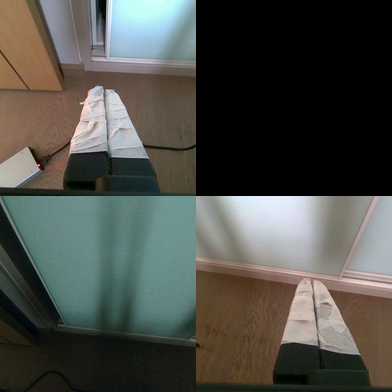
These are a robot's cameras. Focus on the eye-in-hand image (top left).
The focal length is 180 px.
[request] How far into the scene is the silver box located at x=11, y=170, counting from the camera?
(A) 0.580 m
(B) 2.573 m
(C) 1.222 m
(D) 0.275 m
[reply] A
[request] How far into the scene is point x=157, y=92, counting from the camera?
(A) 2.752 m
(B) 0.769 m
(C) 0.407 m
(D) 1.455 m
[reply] B
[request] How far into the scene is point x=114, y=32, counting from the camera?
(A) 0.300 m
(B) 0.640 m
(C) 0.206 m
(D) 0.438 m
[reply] B
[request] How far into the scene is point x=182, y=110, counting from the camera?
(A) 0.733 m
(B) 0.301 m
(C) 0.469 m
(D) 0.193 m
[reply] A
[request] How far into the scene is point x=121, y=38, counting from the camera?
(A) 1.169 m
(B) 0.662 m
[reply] B
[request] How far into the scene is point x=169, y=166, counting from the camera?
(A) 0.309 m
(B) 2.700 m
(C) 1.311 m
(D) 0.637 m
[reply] D
